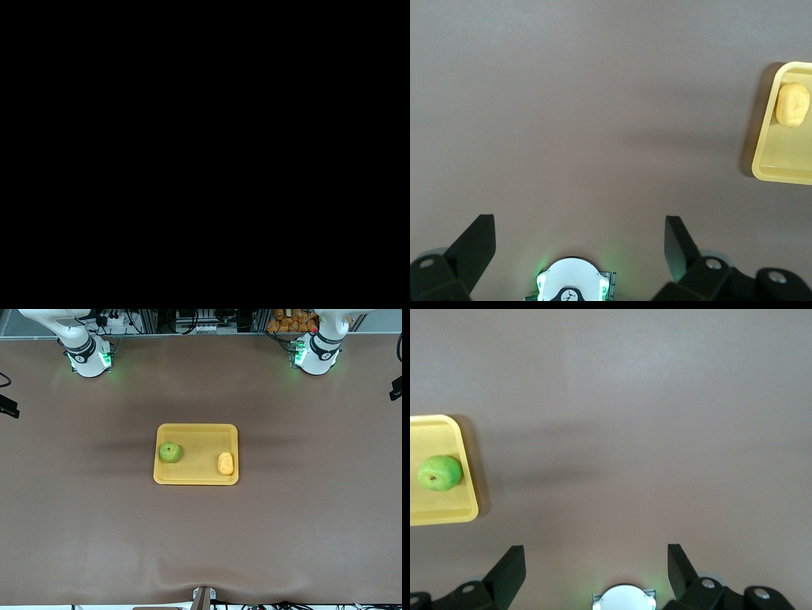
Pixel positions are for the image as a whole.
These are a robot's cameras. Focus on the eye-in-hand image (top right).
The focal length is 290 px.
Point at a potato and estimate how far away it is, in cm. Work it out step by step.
Pixel: (793, 103)
Edges: (786, 126), (797, 83)
Size in pixels = √((797 - 786)² + (126 - 83)²) = 44 px
Actual size ≈ 9.2 cm
Depth = focal length × actual size / size in pixels = 290 × 9.2 / 44 = 60.6 cm
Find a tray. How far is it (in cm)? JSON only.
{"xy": [765, 159], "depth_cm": 63.9}
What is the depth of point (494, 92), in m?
0.631
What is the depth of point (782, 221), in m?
0.678
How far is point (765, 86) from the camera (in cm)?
60.1
